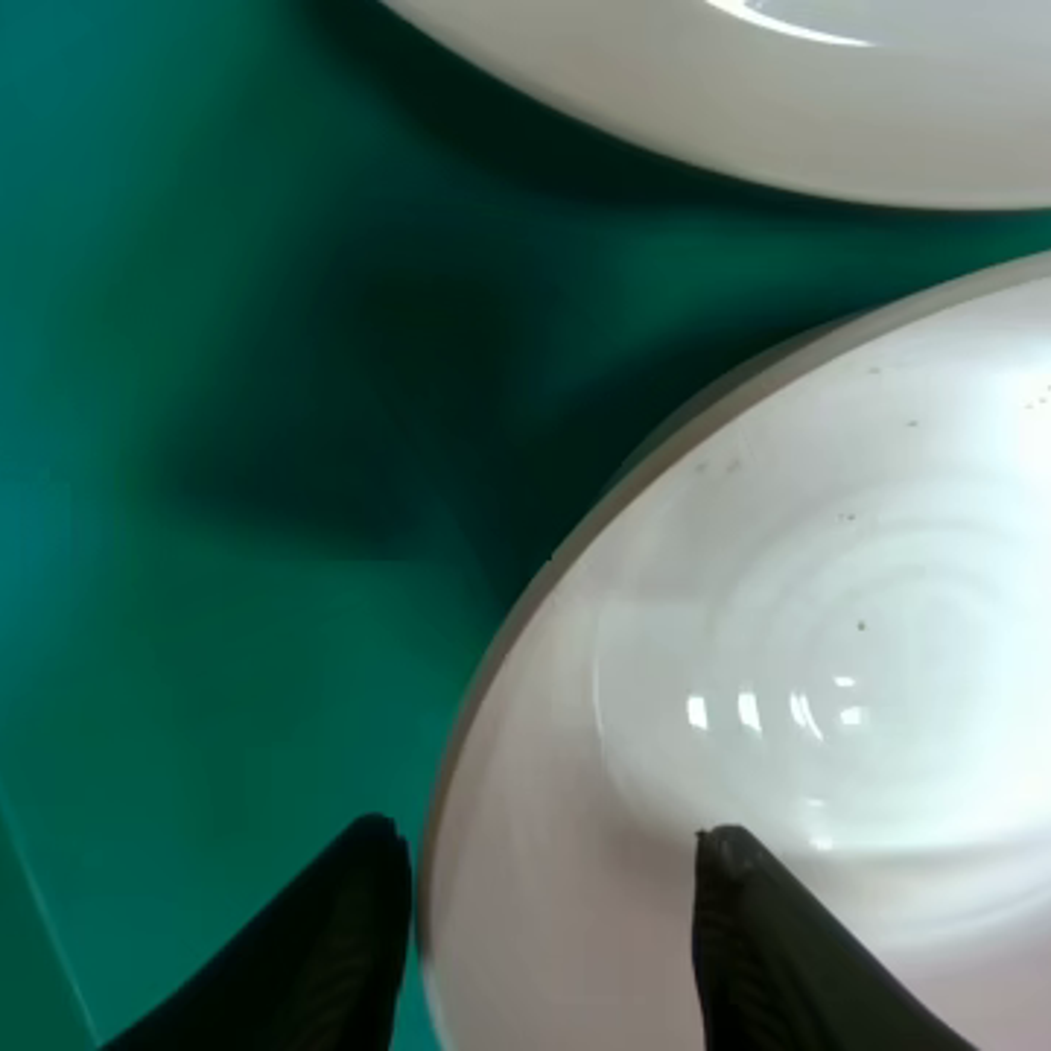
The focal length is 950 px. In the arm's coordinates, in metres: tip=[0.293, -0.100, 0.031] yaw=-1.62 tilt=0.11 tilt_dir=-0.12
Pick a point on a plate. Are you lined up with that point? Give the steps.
Plate: at (1002, 617)
Where the gripper would land: (544, 771)
Error right in the image ~ 0.055 m
Error up in the image ~ 0.015 m
Image right, in the arm's axes = (cos(yaw), sin(yaw)) = (cos(-1.62), sin(-1.62)) = (-0.049, -0.999)
Image up, in the arm's axes = (-sin(yaw), cos(yaw)) = (0.999, -0.049)
Move = error right * image right + error up * image up = 0.055 * (-0.049, -0.999) + 0.015 * (0.999, -0.049) = (0.012, -0.056) m
Goal = tip + move = (0.293, -0.100) + (0.012, -0.056) = (0.305, -0.156) m
Distance to move = sqrt(0.012**2 + (-0.056)**2) = 0.057 m
Lined up (within 0.02 m)? 0.057 >= 0.02, so no
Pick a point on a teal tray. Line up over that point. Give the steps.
Teal tray: at (164, 331)
Where the gripper would land: (544, 771)
Error right in the image ~ -0.045 m
Error up in the image ~ 0.048 m
Image right, in the arm's axes = (cos(yaw), sin(yaw)) = (cos(-1.62), sin(-1.62)) = (-0.049, -0.999)
Image up, in the arm's axes = (-sin(yaw), cos(yaw)) = (0.999, -0.049)
Move = error right * image right + error up * image up = -0.045 * (-0.049, -0.999) + 0.048 * (0.999, -0.049) = (0.050, 0.043) m
Goal = tip + move = (0.293, -0.100) + (0.050, 0.043) = (0.343, -0.057) m
Distance to move = sqrt(0.050**2 + 0.043**2) = 0.066 m
Lined up to begin with (within 0.02 m)? 0.066 >= 0.02, so no
